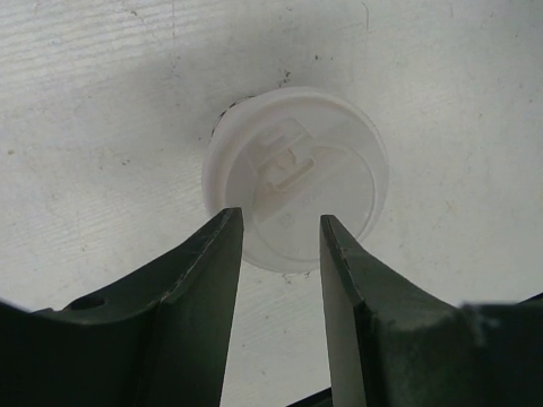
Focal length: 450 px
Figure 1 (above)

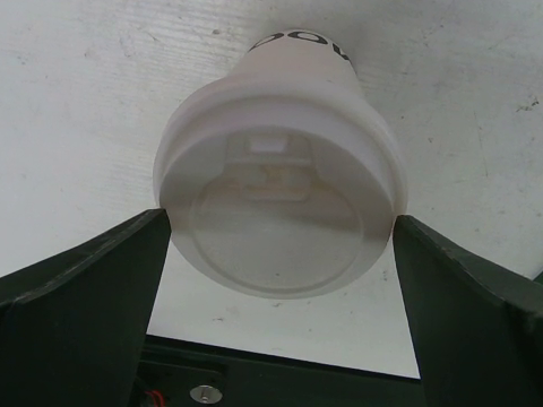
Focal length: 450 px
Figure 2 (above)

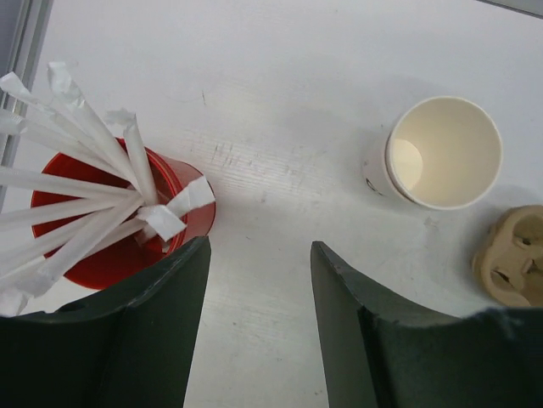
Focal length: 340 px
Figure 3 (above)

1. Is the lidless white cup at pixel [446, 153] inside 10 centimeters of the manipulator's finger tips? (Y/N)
N.
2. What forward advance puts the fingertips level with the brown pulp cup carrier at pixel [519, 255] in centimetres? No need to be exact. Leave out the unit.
11
